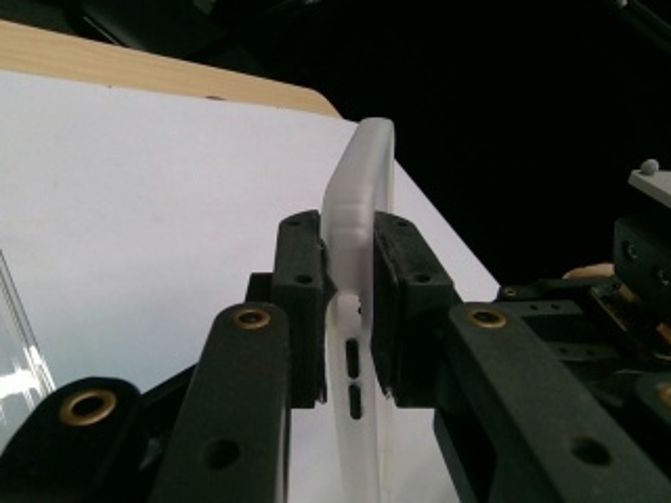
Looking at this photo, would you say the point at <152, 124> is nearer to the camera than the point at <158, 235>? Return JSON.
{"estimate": false}
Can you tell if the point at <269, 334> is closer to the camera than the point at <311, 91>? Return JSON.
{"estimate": true}
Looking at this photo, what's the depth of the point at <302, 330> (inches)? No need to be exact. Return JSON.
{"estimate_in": 3}
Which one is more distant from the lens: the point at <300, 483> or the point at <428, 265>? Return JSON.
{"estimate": "point at <300, 483>"}
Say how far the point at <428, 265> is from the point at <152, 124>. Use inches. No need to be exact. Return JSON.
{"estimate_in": 14}
